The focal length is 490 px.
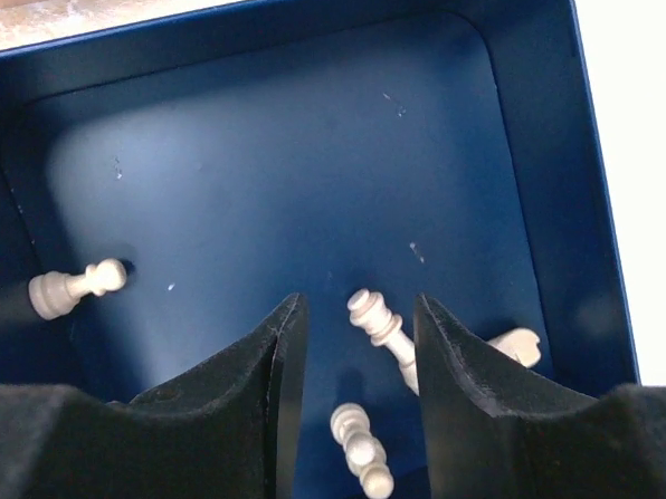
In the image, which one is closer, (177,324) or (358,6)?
(358,6)

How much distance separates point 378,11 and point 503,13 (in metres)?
0.05

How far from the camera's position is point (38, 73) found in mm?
134

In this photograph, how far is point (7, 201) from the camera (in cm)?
16.5

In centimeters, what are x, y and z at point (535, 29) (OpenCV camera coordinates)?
(6.8, -7.4, 15.8)

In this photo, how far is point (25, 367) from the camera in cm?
14.6

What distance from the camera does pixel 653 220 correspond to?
218 millimetres

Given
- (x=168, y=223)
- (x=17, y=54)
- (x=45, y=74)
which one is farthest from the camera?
(x=168, y=223)

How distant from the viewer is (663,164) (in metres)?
0.21

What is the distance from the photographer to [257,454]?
3.03 inches

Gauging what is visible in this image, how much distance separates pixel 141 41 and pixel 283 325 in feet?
0.27

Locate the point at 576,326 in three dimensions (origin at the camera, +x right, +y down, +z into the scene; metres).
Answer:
(0.096, 0.031, 0.185)

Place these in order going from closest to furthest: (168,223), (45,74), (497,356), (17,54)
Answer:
(497,356) → (17,54) → (45,74) → (168,223)

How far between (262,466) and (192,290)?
0.373 feet

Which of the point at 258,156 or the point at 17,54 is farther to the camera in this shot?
the point at 258,156

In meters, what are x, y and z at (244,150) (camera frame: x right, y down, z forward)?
(-0.032, -0.037, 0.182)

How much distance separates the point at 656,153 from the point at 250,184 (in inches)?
7.24

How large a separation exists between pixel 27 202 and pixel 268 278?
0.09m

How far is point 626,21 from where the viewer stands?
8.01 inches

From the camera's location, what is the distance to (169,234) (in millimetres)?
181

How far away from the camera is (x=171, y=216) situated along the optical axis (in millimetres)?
181

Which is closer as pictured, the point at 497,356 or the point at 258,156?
the point at 497,356
